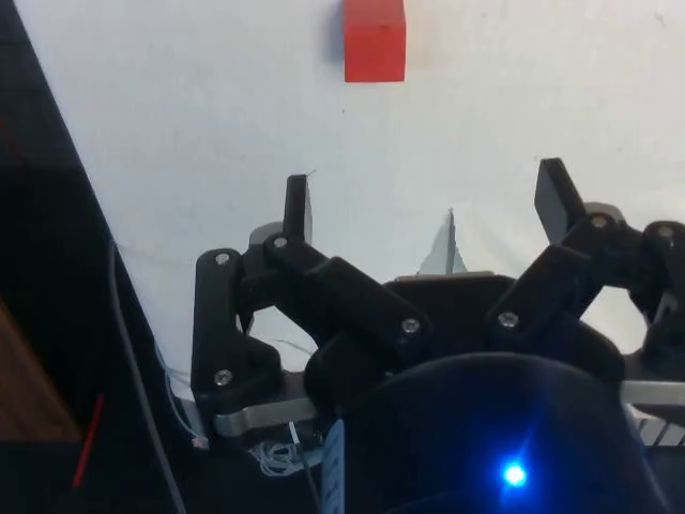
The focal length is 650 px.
Question: So how far away from us is the red cube @ (375,40) in this picture?
Answer: 50.3 cm.

Question: Distance of the point at (197,127) from the lens?
Answer: 62.7 cm.

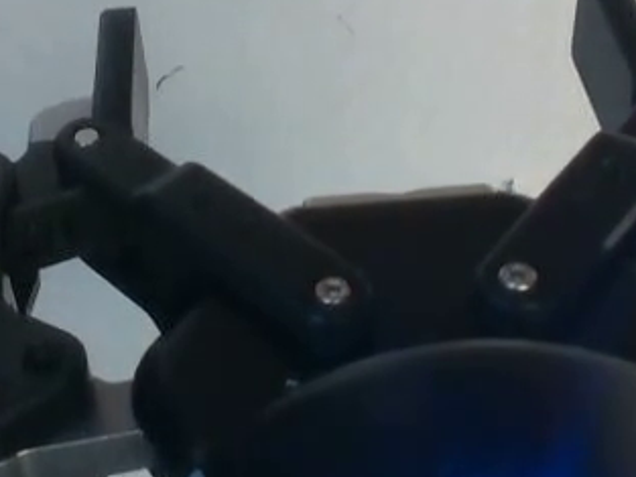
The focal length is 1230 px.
Question: So how far away from us is the point at (395,147) in this picture?
Answer: 53.3 cm.

Question: Distance of the point at (480,106) from the lens?
Answer: 51.8 cm.

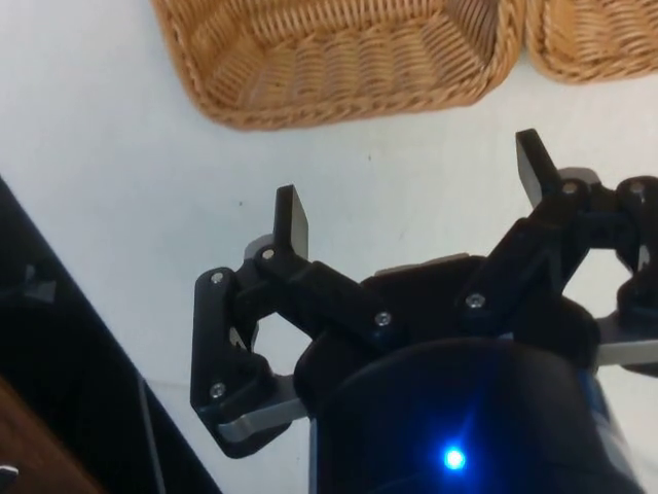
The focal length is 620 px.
Question: So how far away from us is the point at (7,169) in this picture?
Answer: 49.8 cm.

Question: Distance of the wicker basket end wall @ (339,61) from the lens?
Answer: 40.2 cm.

